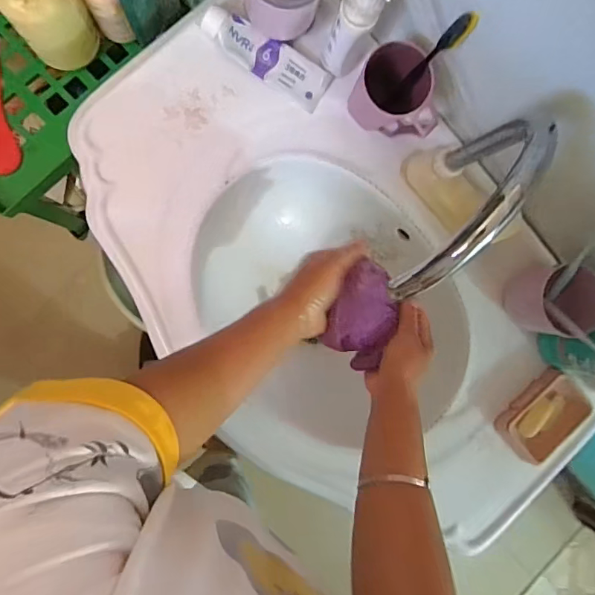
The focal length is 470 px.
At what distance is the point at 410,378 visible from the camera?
0.493 m

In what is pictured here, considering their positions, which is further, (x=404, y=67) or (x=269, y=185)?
(x=269, y=185)

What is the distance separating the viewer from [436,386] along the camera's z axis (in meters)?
0.640

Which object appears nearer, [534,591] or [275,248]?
[275,248]

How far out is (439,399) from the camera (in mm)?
636

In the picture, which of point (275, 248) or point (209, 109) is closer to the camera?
point (209, 109)

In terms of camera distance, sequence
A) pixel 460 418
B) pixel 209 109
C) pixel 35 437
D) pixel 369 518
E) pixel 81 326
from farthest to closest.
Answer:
1. pixel 81 326
2. pixel 460 418
3. pixel 209 109
4. pixel 369 518
5. pixel 35 437

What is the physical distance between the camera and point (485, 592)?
1410 millimetres

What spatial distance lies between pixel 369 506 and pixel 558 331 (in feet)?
0.984

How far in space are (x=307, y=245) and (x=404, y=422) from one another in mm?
296

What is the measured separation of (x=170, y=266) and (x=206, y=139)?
0.541 feet

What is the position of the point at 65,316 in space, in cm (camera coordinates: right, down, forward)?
(-61.8, 4.9, 124.9)

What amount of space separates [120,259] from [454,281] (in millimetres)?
428

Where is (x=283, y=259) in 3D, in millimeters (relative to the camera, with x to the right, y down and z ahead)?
(-20, -55, 674)

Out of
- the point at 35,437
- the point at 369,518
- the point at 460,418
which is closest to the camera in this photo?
the point at 35,437

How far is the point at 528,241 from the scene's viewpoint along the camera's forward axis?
61.7 centimetres

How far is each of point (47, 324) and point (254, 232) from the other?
87.7cm

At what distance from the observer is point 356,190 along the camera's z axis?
24.08 inches

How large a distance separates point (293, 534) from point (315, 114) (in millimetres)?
562

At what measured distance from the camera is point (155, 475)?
332 mm

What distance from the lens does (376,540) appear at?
17.11 inches

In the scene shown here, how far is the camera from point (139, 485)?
32.1 cm

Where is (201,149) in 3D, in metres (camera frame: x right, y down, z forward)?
(-0.120, -0.185, 0.579)
